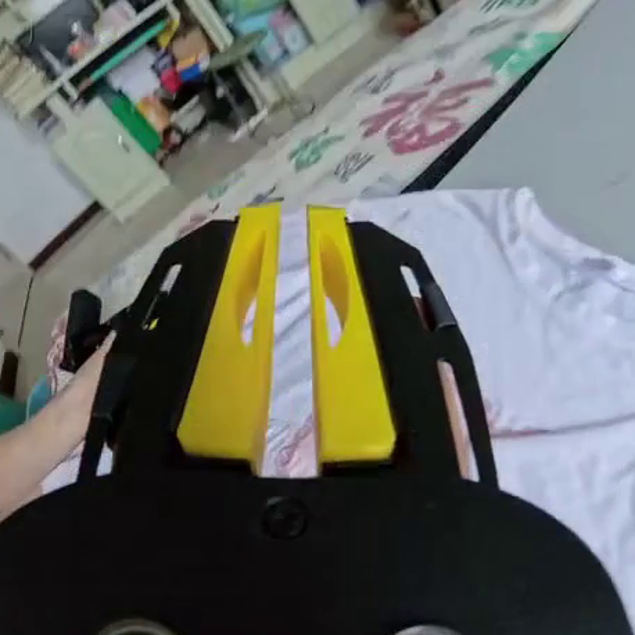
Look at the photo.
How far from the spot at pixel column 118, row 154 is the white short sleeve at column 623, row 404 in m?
3.07
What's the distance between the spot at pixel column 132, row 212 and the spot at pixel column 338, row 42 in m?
2.19
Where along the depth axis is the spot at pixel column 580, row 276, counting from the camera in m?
0.40
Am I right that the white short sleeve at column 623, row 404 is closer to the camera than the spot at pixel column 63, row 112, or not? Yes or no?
yes
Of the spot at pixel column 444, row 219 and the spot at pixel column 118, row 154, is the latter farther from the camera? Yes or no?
yes
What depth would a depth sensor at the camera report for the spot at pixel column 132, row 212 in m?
2.81
